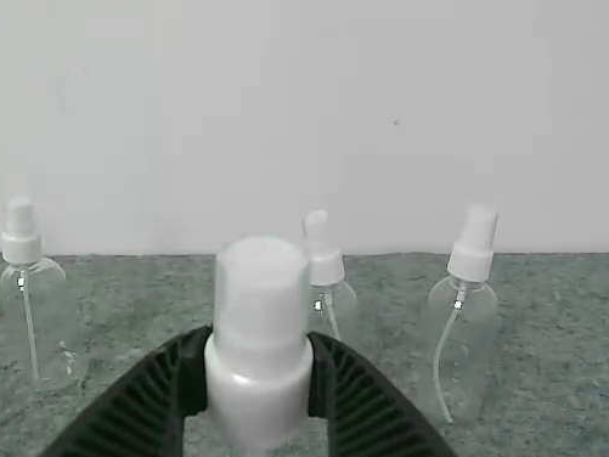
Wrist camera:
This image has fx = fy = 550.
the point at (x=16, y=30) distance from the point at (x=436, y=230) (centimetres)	37.0
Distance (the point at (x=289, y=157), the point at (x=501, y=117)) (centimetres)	16.5
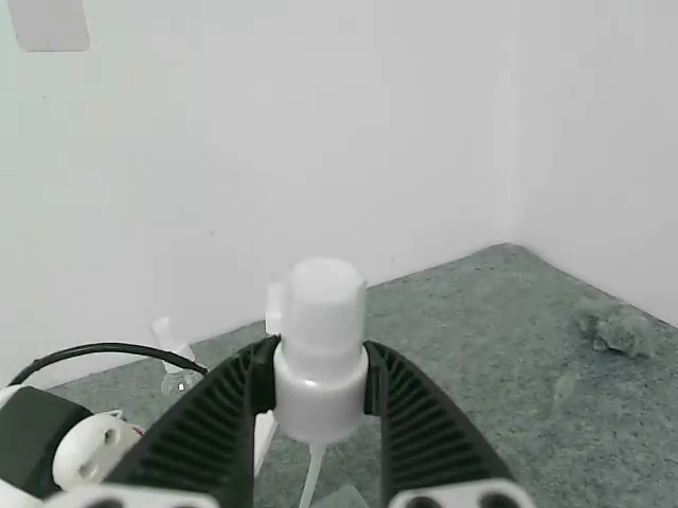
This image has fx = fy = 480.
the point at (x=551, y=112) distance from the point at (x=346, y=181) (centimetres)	25.6
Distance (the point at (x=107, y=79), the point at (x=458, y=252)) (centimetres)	46.6
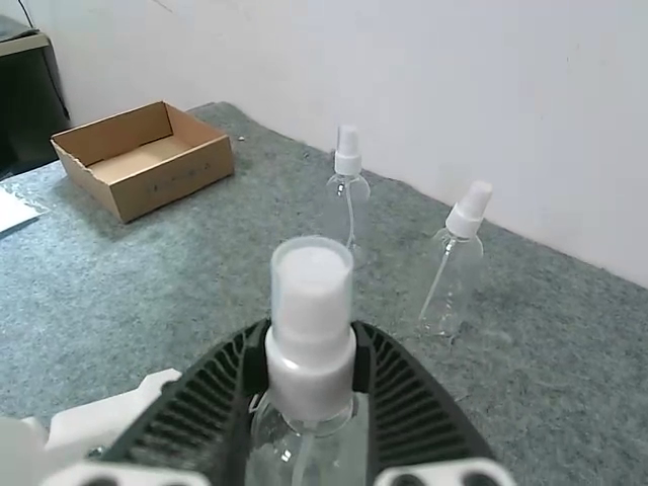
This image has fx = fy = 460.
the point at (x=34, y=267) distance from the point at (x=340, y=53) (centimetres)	37.6
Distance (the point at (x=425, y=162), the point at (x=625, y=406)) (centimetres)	28.6
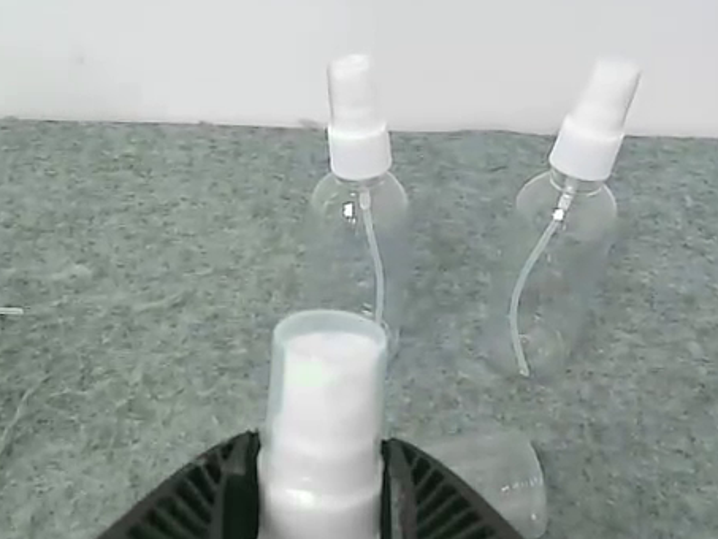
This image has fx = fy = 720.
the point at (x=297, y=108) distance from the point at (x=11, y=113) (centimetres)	17.6
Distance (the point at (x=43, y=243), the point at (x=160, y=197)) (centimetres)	6.3
